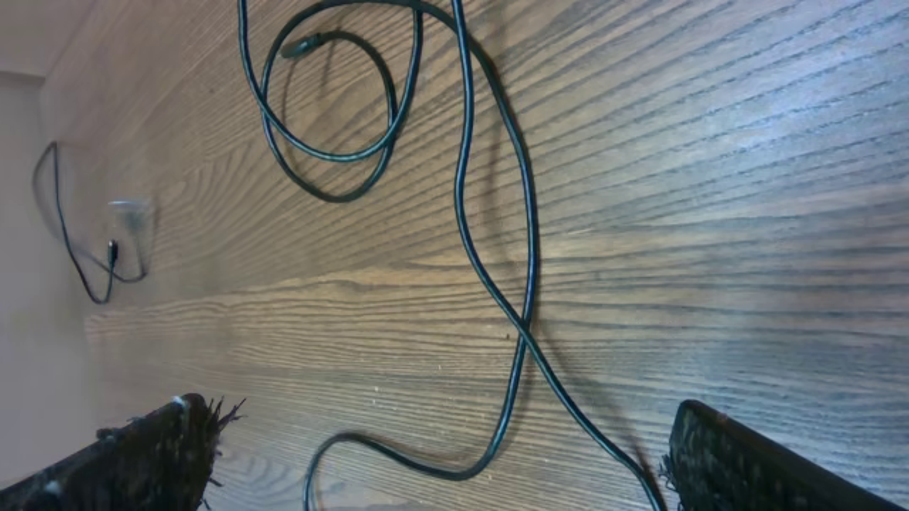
Along the viewing direction, how far away is the dark curve at pixel (291, 50)? Reply in plain English.
I'd say 13.0 in.
Give me the side offset to the dark curve at pixel (291, 50), measured from the fingertips. Reply in plain English.
That's 4.6 in left.
Based on the wrist camera, what up or down move of the end effector aligns it with the dark curve at pixel (291, 50)? Reply in plain English.
A correction of 2.6 in up.
